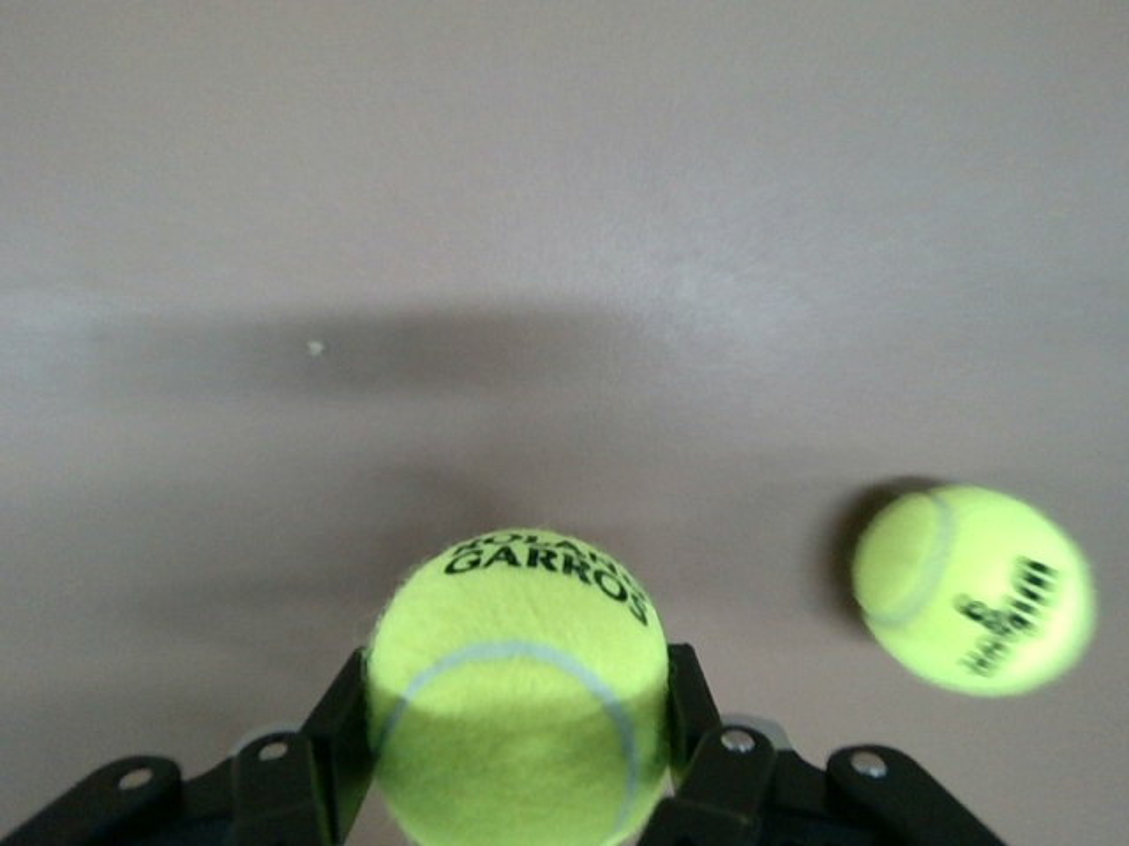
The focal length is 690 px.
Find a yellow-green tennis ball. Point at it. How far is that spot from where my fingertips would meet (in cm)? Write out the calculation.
Where the fingertips would meet: at (523, 674), depth ≈ 16.4 cm
Yellow-green tennis ball: at (515, 660), depth ≈ 11.9 cm
Forward = object depth - fingertip depth = 11.9 - 16.4 = -4.5 cm
Right of the fingertips ≈ 0.2 cm
Down from the fingertips ≈ -1.9 cm
Total distance = √(forward² + right² + down²) = √((-4.5)² + 0.2² + (-1.9)²) = 4.9 cm
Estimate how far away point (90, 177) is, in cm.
24.6
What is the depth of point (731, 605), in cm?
26.8
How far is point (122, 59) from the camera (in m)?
0.241
